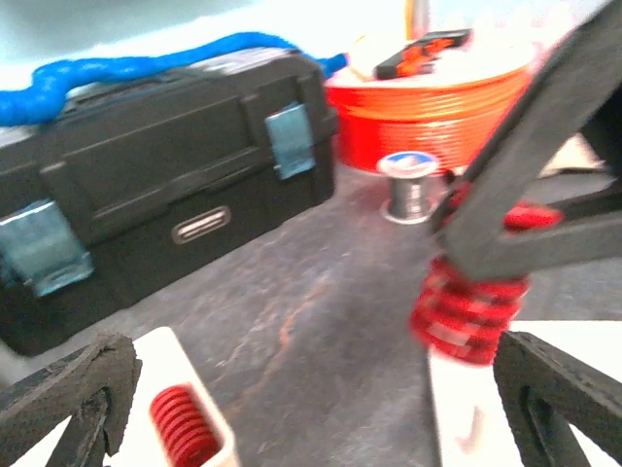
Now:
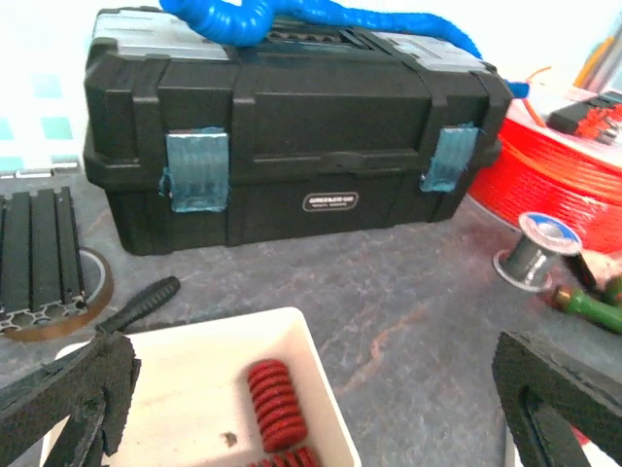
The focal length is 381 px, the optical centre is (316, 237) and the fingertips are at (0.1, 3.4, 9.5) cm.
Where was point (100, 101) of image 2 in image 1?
out of view
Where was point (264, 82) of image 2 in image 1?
[67, 143]
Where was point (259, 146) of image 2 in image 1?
[93, 201]
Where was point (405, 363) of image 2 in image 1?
[315, 335]
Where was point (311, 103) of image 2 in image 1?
[123, 144]
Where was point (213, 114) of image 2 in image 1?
[27, 190]
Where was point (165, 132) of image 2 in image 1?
out of view
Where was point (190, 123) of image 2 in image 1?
[9, 207]
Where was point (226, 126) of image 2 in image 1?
[50, 196]
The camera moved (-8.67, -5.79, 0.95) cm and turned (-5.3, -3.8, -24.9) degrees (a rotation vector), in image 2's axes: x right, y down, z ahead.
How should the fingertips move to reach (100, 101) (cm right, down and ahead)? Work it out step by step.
Match in image 1: out of view, so can't triangulate
Estimated depth: about 26.4 cm
Right of the camera: about -15.2 cm
Down from the camera: about -9.6 cm
From the fingertips = (right, down, depth) - fingertips = (-15.2, -9.6, 26.4) - (0.1, 3.4, 9.5) = (-15.3, -13.0, 16.9) cm
Would the fingertips close on that exact spot? no
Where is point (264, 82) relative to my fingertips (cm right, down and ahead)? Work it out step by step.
Match in image 1: (67, 143)
Lens distortion: small
Corrected for the turn = (67, 143) rotated by (5.3, 3.8, 24.9) degrees = (161, 17)
Parallax in x = 161 - 264 = -103 px
Pixels from centre = 161 - 316 = -155 px
Depth = (focal length * move right - pixels from centre * move ahead) / parallax = (381 * (-8.67) - (-155) * 0.95) / (-103) = (-3303.27 - (-147.25)) / (-103) = -3156.02 / (-103) = 30.6 cm
Right of the camera: about -4.2 cm
Down from the camera: about -12.6 cm
From the fingertips = (right, down, depth) - fingertips = (-4.2, -12.6, 30.6) - (0.1, 3.4, 9.5) = (-4.3, -16.0, 21.1) cm
Would the fingertips close on that exact spot? no
